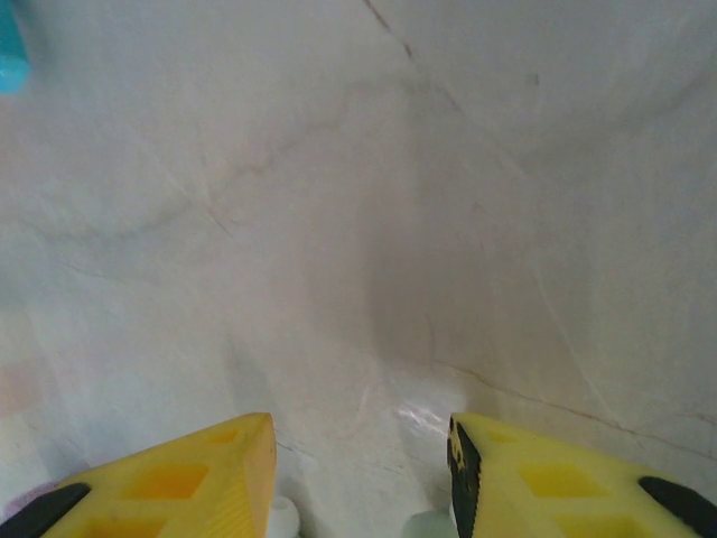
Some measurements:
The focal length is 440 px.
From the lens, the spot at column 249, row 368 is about 13cm away.
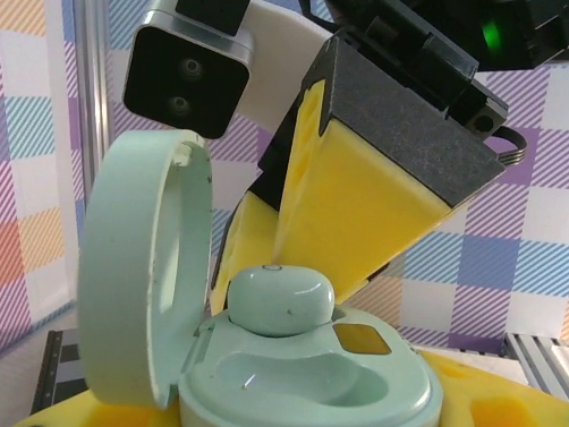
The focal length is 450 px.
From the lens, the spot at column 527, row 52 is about 20cm away.
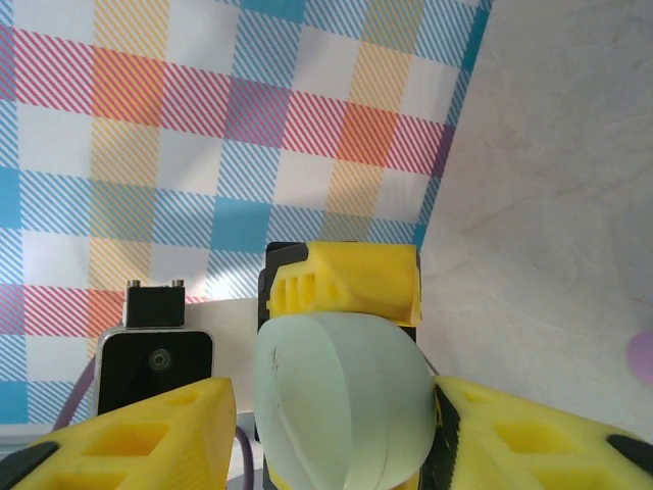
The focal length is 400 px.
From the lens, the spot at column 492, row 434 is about 6cm away.
